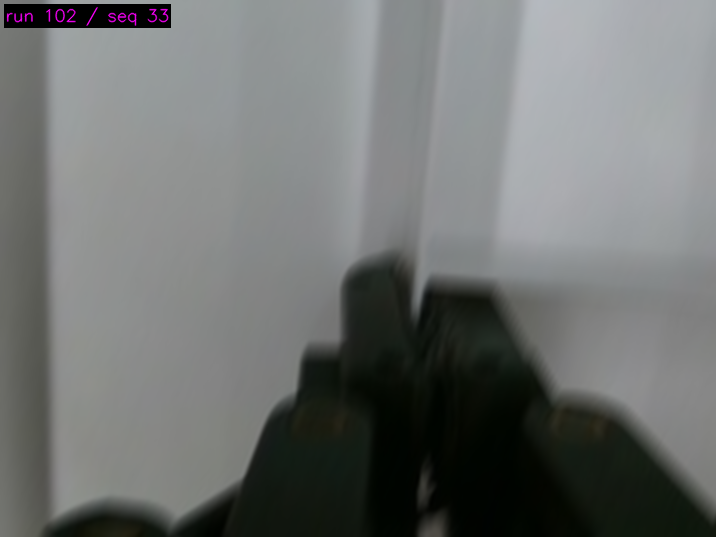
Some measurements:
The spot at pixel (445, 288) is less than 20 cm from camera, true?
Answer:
yes
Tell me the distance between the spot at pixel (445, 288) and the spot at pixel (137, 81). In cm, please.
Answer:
9.0 cm
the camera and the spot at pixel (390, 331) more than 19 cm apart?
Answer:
no
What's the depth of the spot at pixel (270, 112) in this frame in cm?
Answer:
15.5 cm
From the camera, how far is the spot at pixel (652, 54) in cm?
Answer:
15.2 cm
